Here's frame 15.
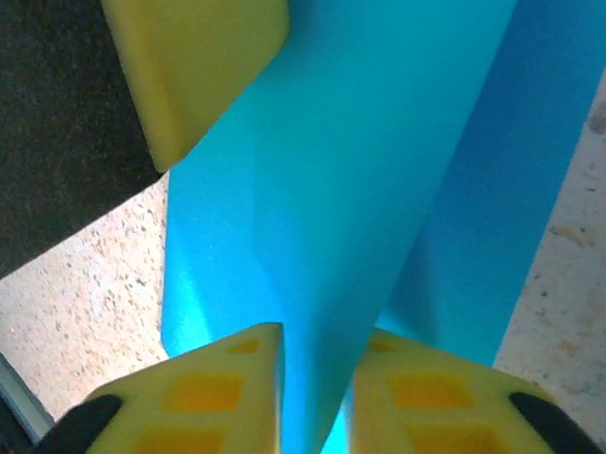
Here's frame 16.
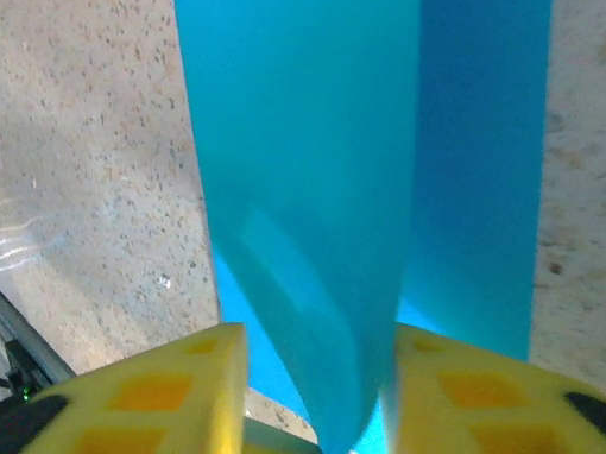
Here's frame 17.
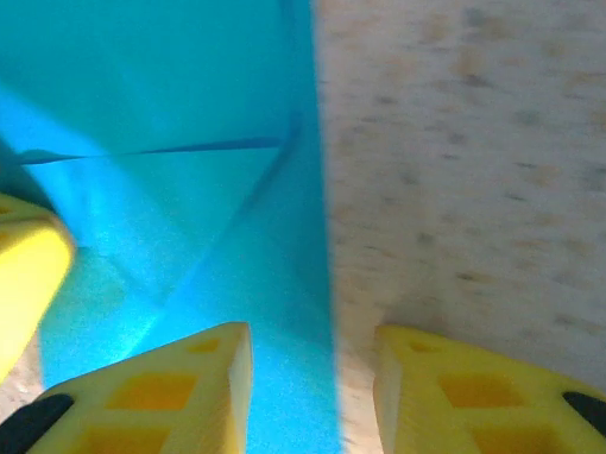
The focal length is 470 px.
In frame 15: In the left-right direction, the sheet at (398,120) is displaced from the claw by 0.6 inches to the right.
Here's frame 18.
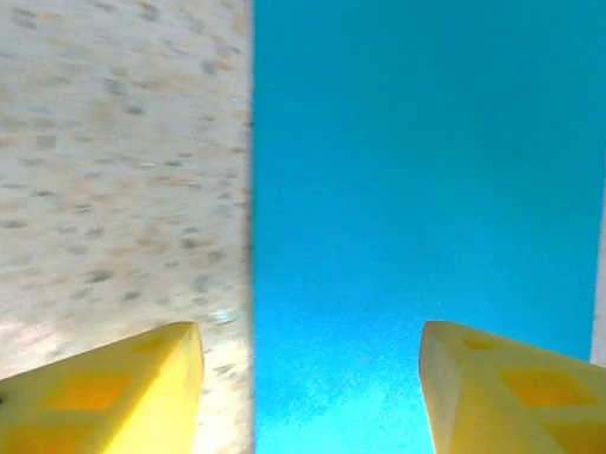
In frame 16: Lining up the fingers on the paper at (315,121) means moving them 0.0 inches to the right and 1.3 inches up.
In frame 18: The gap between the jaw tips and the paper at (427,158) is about 2.3 inches.
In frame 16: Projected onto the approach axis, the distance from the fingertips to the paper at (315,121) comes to 1.5 inches.
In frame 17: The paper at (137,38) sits 2.9 inches from the gripper's fingertips.
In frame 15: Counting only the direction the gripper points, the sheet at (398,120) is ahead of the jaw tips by 0.5 inches.
